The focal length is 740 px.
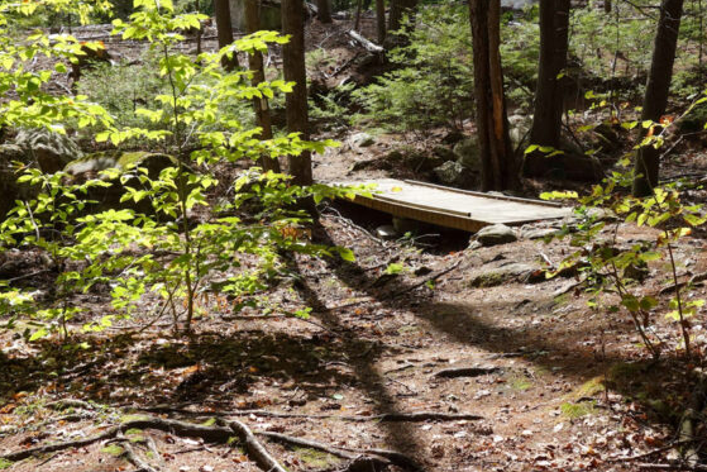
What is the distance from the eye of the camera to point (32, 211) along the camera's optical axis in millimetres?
5623

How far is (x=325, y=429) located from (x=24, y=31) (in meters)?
12.8

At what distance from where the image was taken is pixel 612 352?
4883 mm

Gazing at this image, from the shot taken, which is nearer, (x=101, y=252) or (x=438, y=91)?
(x=101, y=252)

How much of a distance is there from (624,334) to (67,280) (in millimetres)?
3947

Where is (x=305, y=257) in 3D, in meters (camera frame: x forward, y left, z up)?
(9.56, 0.62, -0.26)

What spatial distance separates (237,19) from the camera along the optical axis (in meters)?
24.2

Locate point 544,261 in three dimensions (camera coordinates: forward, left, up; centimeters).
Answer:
(639, -164, -21)

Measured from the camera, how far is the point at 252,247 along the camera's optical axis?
217 inches

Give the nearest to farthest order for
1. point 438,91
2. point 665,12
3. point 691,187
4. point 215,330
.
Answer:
point 215,330 < point 665,12 < point 691,187 < point 438,91

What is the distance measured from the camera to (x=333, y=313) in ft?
23.7

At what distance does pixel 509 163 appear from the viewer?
36.9 ft

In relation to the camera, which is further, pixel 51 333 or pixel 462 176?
pixel 462 176

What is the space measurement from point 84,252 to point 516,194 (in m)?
7.48

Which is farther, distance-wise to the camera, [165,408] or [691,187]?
[691,187]

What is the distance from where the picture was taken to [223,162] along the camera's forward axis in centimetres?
1280

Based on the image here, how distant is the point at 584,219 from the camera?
471cm

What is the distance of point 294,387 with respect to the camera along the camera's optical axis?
5118 millimetres

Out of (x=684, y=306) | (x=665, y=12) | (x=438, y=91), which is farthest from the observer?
(x=438, y=91)

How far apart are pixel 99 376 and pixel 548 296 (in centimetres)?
366

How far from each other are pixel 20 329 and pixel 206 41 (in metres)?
15.7

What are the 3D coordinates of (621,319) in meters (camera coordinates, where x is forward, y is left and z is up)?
(5.49, -1.96, -0.60)

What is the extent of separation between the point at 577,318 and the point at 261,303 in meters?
2.93
